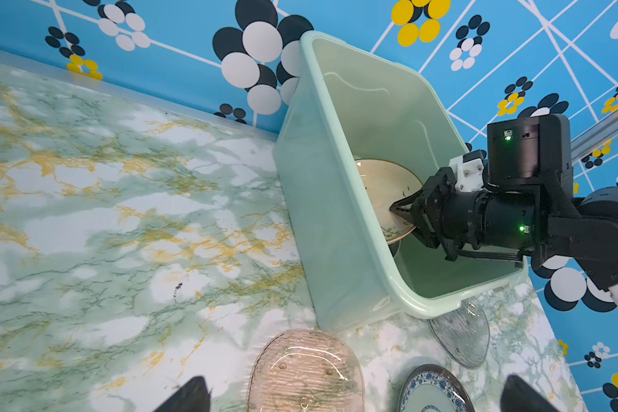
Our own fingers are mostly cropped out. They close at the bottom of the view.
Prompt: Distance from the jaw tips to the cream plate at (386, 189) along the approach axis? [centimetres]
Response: 38.5

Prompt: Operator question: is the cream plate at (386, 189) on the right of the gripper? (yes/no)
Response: yes

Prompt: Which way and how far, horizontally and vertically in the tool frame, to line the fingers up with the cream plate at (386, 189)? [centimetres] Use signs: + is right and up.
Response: (5.8, -8.5)

